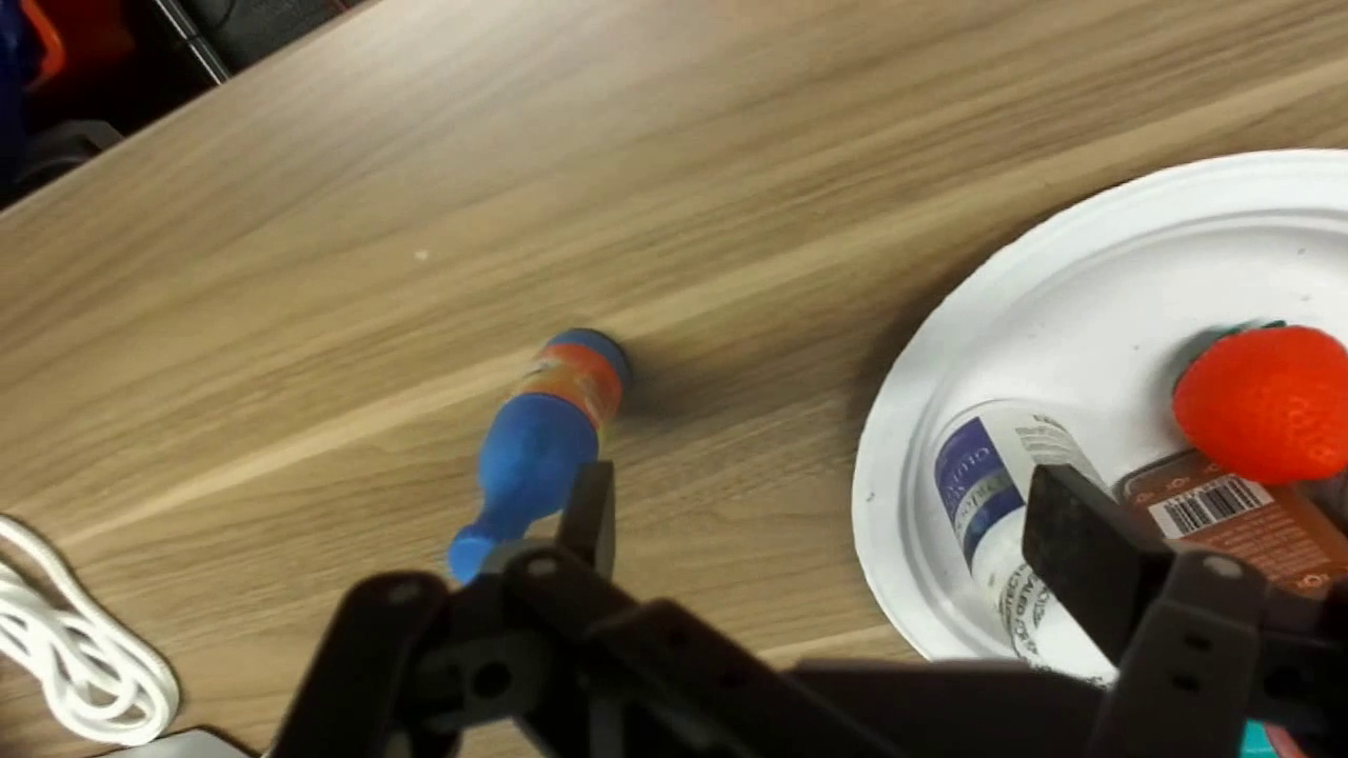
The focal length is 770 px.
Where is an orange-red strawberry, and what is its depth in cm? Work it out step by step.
Location: (1264, 404)
Edge pixels: (1260, 328), (1260, 483)
Span in the image = 483 - 328 = 155 px
True span: about 4.4 cm
Distance from the camera = focal length * true span / span in the image = 770 * 4.4 / 155 = 21.9 cm
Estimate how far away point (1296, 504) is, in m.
0.221
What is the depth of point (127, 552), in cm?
36.0
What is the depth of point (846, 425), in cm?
27.7
